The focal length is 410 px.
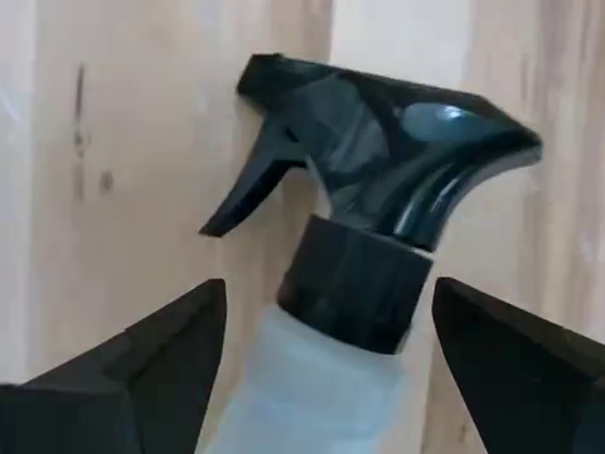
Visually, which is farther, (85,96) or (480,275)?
(480,275)

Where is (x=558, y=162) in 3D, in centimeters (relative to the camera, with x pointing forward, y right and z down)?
(14.2, 8.9, -2.2)

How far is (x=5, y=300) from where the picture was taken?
120 mm

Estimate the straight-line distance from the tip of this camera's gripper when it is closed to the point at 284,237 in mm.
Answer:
32

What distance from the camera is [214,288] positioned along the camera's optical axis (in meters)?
0.097

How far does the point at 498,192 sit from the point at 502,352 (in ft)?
0.251

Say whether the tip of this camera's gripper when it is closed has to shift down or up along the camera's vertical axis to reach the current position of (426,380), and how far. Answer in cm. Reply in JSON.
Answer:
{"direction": "down", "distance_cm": 3.3}

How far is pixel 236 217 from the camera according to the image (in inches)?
4.73

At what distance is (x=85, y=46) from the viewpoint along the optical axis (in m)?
0.119

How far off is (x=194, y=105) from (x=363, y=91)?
5.6cm

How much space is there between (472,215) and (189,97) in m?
0.100

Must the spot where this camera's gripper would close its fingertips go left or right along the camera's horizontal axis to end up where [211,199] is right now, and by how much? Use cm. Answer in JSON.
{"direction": "left", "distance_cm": 3.7}

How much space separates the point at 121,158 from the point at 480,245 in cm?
12.0

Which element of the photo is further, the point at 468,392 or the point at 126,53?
the point at 126,53

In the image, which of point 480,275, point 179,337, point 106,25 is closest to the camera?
point 179,337

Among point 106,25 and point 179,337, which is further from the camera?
point 106,25

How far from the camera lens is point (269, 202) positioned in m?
0.130

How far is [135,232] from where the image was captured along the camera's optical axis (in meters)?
0.125

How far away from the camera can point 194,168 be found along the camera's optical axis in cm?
12.6

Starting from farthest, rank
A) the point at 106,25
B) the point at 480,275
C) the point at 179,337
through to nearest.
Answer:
the point at 480,275 > the point at 106,25 > the point at 179,337

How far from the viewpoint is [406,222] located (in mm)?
90

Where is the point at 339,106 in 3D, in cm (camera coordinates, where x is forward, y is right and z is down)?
(9.7, 0.9, -2.9)

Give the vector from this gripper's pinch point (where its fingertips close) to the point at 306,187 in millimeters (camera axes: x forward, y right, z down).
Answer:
(22, -7, -32)

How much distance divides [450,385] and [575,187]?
82mm

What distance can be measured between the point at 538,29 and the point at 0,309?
0.194 meters

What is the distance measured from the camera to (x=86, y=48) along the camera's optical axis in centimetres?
11.9

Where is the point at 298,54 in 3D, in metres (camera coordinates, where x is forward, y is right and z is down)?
(0.128, -0.001, -0.054)
